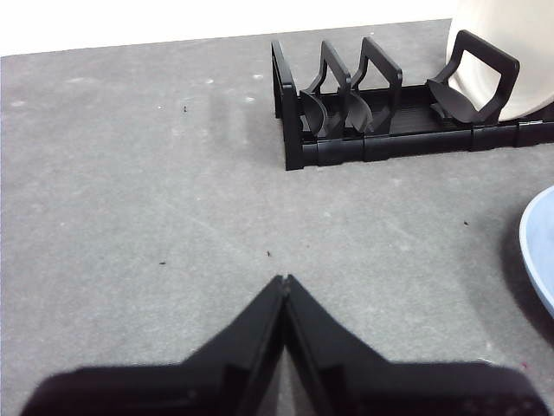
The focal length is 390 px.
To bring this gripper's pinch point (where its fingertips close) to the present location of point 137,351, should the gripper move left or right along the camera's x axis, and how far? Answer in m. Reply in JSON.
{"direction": "left", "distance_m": 0.083}

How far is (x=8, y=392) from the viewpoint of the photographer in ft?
0.672

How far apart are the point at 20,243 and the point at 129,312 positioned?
0.390ft

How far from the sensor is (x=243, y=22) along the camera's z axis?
26.64 inches

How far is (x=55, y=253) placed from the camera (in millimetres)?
283

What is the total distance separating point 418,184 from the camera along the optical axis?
0.331 metres

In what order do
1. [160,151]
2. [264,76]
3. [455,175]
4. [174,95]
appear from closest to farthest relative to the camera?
[455,175] → [160,151] → [174,95] → [264,76]

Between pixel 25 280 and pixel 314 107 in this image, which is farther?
pixel 314 107

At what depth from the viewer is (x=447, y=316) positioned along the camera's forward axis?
0.231 meters

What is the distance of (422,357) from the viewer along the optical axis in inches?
8.34

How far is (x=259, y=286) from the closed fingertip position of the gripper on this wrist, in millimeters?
133

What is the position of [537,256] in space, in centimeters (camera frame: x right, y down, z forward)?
(15.9, 3.0, 24.8)

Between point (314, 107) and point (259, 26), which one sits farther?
point (259, 26)

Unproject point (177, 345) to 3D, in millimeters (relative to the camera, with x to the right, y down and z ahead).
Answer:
(-60, 77, 223)

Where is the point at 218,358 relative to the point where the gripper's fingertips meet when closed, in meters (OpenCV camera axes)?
(-0.014, 0.001, -0.043)

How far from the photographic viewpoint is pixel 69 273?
268 mm

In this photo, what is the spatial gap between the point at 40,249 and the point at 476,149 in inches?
14.71

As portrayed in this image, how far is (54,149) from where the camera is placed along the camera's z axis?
399 mm

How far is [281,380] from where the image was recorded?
0.206 m

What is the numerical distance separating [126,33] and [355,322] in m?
0.640

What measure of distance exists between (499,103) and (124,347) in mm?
353

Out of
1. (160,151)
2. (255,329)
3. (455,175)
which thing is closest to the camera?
(255,329)

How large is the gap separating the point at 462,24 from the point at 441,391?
1.525 feet

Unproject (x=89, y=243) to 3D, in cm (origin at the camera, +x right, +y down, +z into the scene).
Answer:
(-14.2, 2.6, 29.0)

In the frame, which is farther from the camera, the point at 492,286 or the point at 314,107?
the point at 314,107

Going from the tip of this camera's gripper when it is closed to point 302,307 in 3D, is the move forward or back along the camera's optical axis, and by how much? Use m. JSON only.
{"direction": "back", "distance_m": 0.019}

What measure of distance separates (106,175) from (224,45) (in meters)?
0.373
